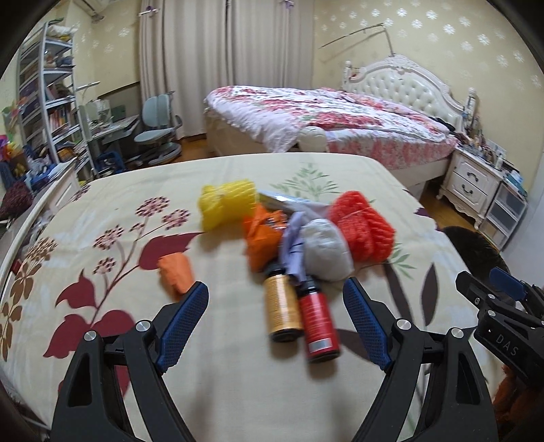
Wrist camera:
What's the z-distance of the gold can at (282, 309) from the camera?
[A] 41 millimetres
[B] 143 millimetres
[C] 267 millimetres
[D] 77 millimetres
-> [B] 143 millimetres
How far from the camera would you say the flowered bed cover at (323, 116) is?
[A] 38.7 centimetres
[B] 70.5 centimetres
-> [B] 70.5 centimetres
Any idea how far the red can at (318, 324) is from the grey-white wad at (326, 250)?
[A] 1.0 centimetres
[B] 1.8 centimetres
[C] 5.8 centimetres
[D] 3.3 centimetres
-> [C] 5.8 centimetres
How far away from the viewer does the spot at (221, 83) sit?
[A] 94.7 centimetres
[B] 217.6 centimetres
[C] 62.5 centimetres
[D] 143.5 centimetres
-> [B] 217.6 centimetres
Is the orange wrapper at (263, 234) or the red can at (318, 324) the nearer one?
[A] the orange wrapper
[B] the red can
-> [B] the red can
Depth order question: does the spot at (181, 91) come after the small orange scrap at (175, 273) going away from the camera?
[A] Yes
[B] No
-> [A] Yes
